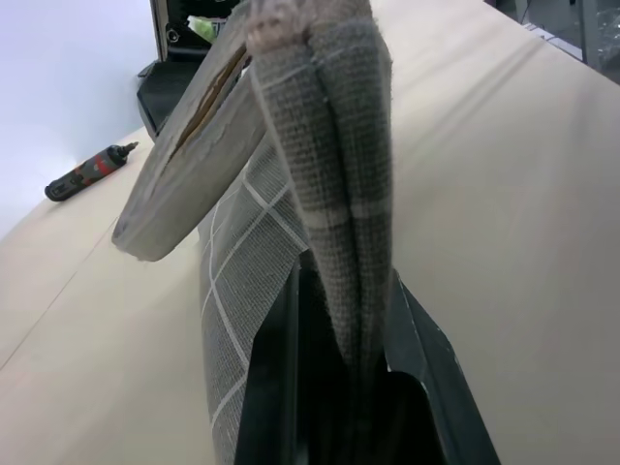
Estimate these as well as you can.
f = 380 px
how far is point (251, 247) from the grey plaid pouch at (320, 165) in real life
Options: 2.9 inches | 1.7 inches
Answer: 2.9 inches
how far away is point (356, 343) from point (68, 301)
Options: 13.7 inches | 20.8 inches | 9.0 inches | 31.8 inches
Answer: 13.7 inches
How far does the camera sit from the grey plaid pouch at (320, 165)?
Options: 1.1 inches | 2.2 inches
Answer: 2.2 inches
